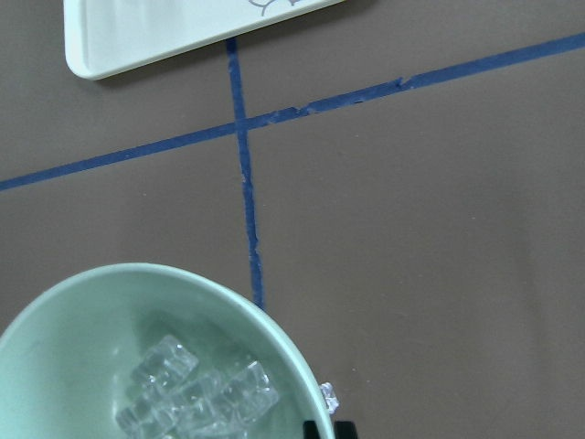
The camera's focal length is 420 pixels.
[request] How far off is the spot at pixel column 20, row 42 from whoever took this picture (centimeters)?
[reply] 44.7
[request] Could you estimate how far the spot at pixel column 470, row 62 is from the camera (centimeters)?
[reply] 30.2
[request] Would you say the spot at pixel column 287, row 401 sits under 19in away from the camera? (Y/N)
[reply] Y
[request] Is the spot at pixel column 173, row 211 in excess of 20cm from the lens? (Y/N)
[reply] Y
